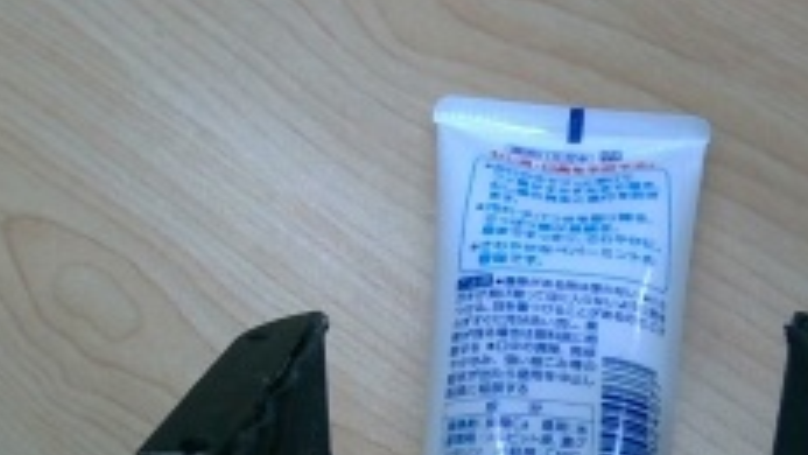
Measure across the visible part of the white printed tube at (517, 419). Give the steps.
True size ≈ 4.1 cm
Opposite edges: (433, 415), (667, 428)
Size in pixels = √((667 − 433)² + (428 − 415)²) = 234 px
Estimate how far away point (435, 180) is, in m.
0.18
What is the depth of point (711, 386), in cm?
15.8
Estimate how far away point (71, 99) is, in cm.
18.8
